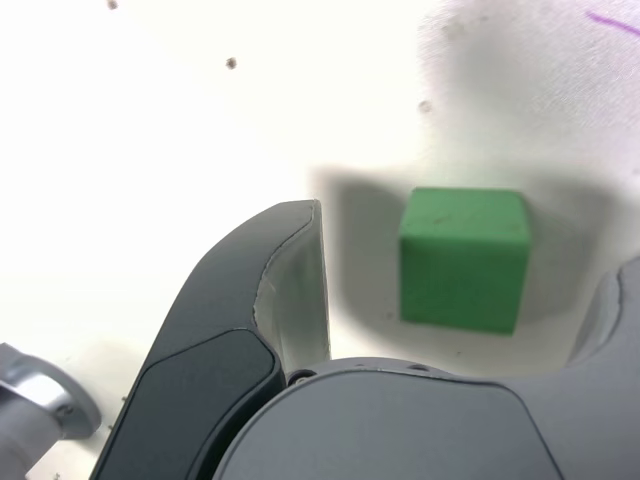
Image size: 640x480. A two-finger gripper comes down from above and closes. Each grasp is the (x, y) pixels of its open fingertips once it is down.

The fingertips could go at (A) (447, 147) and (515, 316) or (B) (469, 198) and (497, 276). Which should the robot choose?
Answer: A

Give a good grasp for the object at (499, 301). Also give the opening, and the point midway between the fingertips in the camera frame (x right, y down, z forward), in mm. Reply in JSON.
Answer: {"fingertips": [[382, 234], [549, 252]], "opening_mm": 63, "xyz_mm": [58, 1, 156]}

